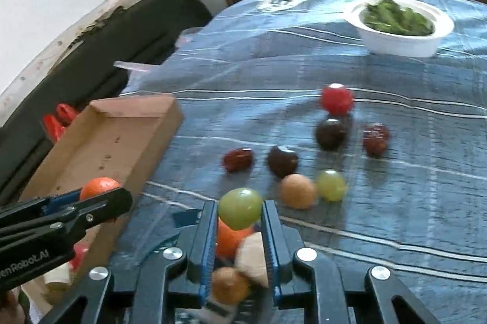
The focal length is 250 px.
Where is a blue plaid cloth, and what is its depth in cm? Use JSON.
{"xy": [272, 42], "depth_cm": 35.0}
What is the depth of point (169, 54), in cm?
114.0
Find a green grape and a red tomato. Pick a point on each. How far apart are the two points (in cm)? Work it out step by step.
Green grape: pixel (241, 205), depth ≈ 11.7 cm
Red tomato: pixel (336, 99), depth ≈ 21.5 cm
Difference across the image ≈ 11.7 cm
Depth difference = 21.5 - 11.7 = 9.8 cm
Straight-line distance = √(difference across the image² + depth difference²) = √(11.7² + 9.8²) = 15.3 cm
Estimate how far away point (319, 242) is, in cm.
15.7
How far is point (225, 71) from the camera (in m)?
0.350
